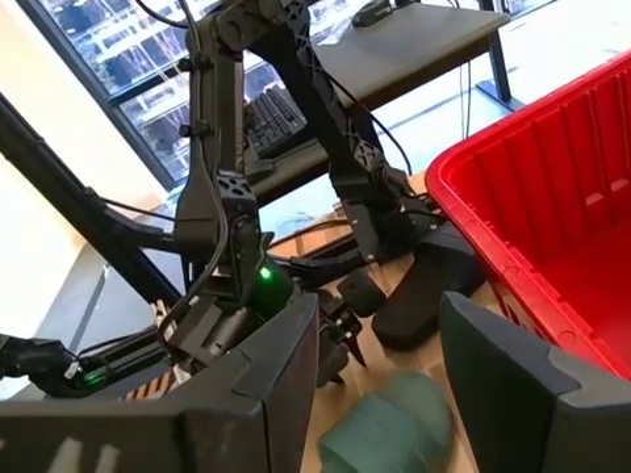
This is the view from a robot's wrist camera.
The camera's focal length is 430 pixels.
**Tell me how far into the scene the point at (90, 38) sits, measured from the camera.
A: 2207mm
B: 3550mm**
B

**does the point at (46, 273) exceed 6000mm in distance from the camera
A: No
B: Yes**
A

**Check: the point at (197, 271) nearer than 180mm to camera?
A: Yes
B: No**
B

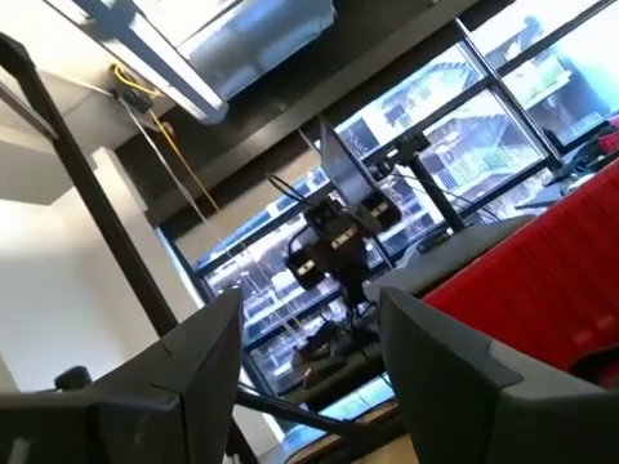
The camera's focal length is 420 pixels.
**Tell me how far into the scene the point at (192, 267) sits, measured from the camera.
A: 8848mm
B: 4448mm**
B

**does the point at (528, 300) exceed 800mm in distance from the camera
A: Yes
B: No**
B

**Check: the point at (477, 75) nearer than 2000mm to camera?
A: Yes
B: No**
B

